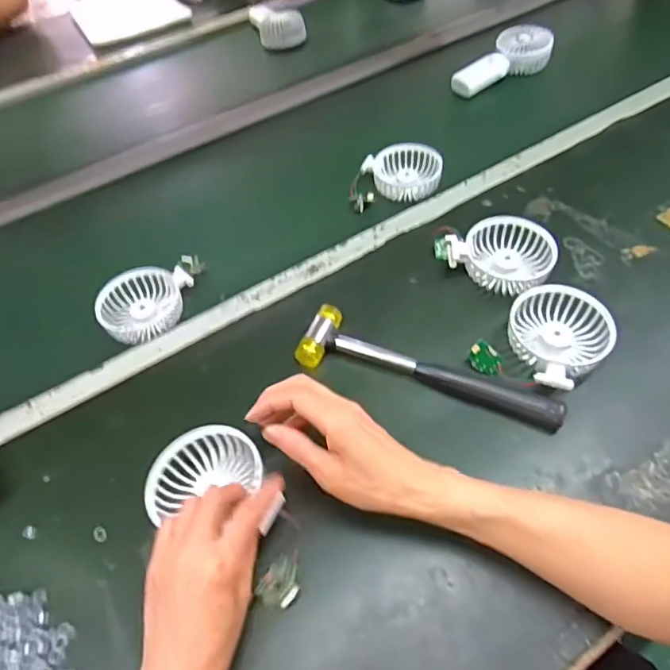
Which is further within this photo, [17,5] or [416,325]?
[17,5]

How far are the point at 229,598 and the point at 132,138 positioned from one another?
1063mm

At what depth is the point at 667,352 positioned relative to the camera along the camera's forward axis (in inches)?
19.13

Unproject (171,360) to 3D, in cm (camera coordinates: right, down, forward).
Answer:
(-16.4, 2.6, 51.8)

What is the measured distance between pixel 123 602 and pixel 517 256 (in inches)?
18.69

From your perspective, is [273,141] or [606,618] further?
[273,141]

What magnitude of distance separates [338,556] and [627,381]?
0.969 ft

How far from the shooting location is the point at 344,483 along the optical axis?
36.7cm

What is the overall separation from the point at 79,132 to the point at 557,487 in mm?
1114

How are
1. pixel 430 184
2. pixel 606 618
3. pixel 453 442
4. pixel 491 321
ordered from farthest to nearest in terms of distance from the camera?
pixel 430 184
pixel 491 321
pixel 453 442
pixel 606 618

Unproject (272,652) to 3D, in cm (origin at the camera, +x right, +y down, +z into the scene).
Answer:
(-4.2, 21.6, 35.1)

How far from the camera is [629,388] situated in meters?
0.457

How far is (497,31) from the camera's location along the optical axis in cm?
85.2

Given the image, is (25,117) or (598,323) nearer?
(598,323)

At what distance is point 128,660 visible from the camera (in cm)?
35.9

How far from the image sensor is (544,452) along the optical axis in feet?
1.423

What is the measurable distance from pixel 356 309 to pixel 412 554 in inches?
9.63

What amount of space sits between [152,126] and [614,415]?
1068 mm

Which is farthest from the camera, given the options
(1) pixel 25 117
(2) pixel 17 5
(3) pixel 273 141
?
(2) pixel 17 5

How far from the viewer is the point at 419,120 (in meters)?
0.850

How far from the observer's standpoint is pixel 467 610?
14.40 inches

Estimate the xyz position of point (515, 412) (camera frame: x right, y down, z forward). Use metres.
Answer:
(0.155, 0.066, 0.443)

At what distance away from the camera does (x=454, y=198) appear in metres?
0.646
